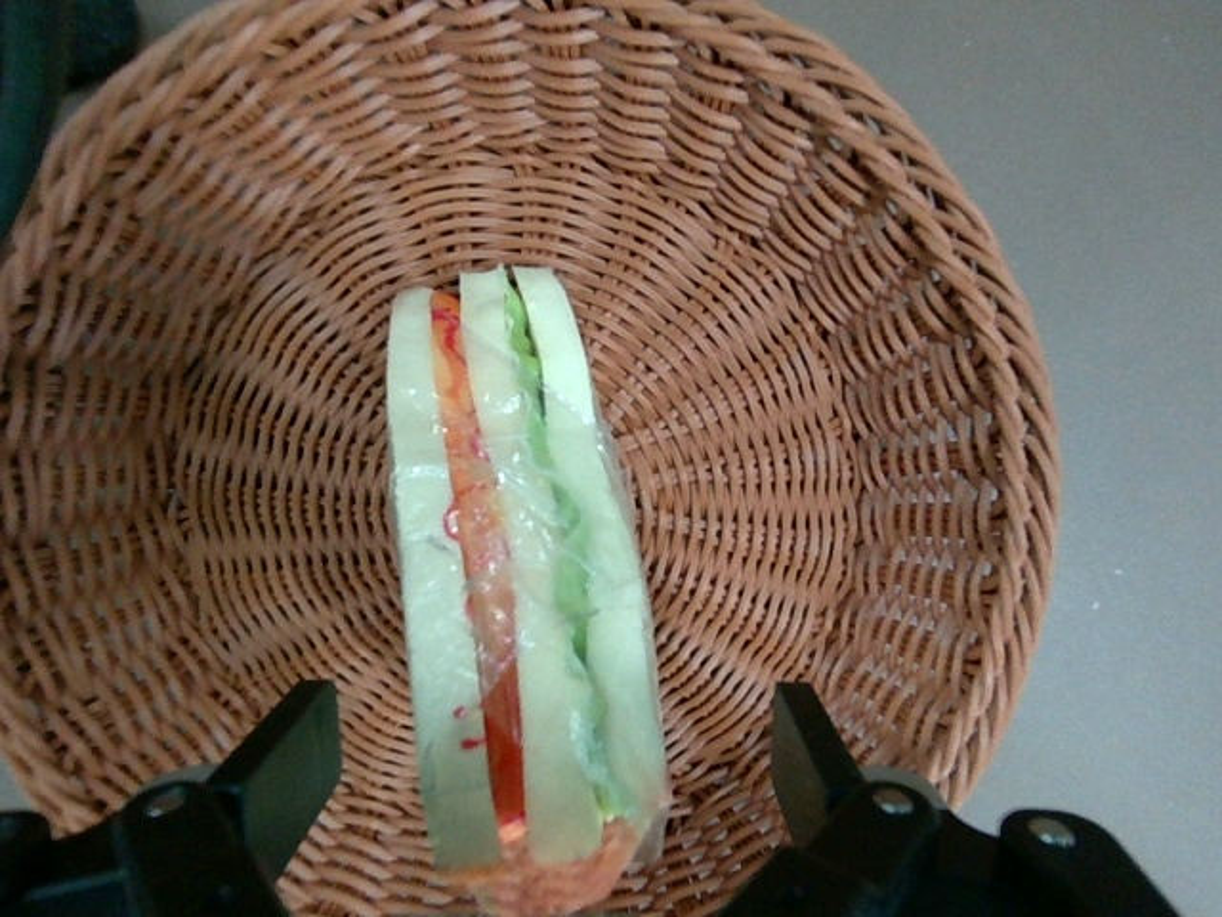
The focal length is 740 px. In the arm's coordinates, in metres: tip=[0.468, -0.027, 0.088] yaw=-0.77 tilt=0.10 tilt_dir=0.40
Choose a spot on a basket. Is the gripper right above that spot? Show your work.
Basket: at (804, 314)
Where the gripper would land: (561, 706)
Offset right in the picture ≈ 0.076 m
Offset up in the picture ≈ 0.094 m
Picture right, in the arm's axes = (cos(yaw), sin(yaw)) = (cos(-0.77), sin(-0.77)) = (0.718, -0.696)
Picture up, in the arm's axes = (-sin(yaw), cos(yaw)) = (0.696, 0.718)
Move = offset right × picture right + offset up × picture up = 0.076 × (0.718, -0.696) + 0.094 × (0.696, 0.718) = (0.120, 0.015) m
New position = tip + move = (0.468, -0.027) + (0.120, 0.015) = (0.588, -0.012) m
Length of the move = √(0.120² + 0.015²) = 0.121 m
Lined up (within 0.02 m)? 0.121 ≥ 0.02, so no
